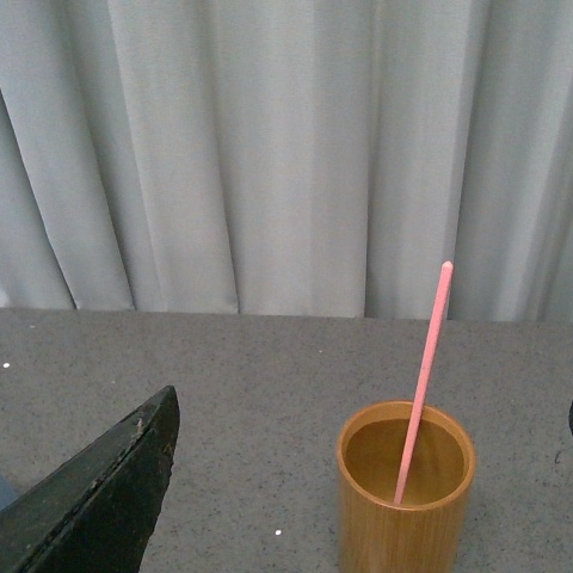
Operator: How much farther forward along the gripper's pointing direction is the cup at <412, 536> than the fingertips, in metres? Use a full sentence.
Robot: The axial distance from the jaws to the cup at <412, 536> is 0.08 m.
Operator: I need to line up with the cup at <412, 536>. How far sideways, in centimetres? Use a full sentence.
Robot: Centering the tool tip on the cup at <412, 536> calls for a sideways translation of 4 cm right.
